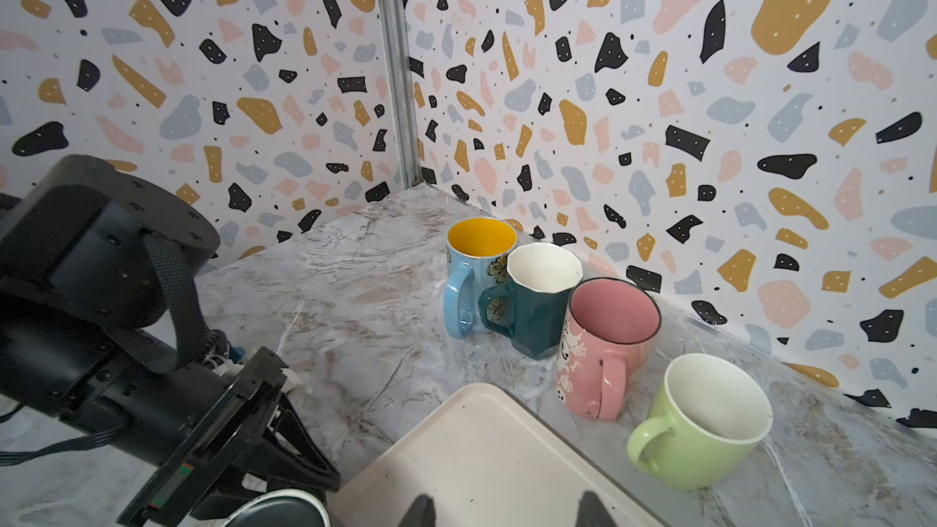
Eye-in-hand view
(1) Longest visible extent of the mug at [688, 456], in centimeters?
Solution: 11.5 centimeters
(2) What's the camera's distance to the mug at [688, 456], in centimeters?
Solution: 30.0 centimeters
